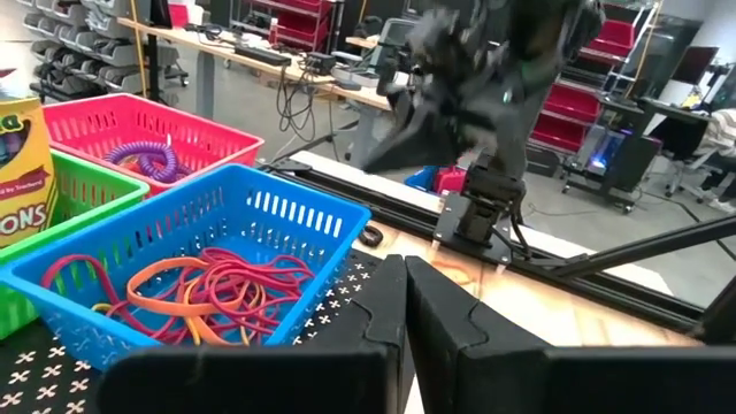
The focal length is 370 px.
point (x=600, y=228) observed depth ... 2.954 metres
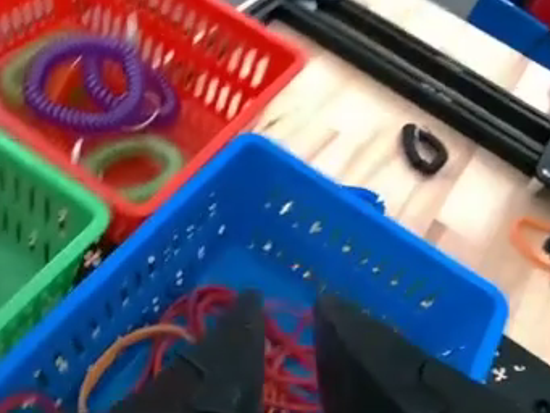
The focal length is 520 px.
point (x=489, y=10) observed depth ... 1.731 metres
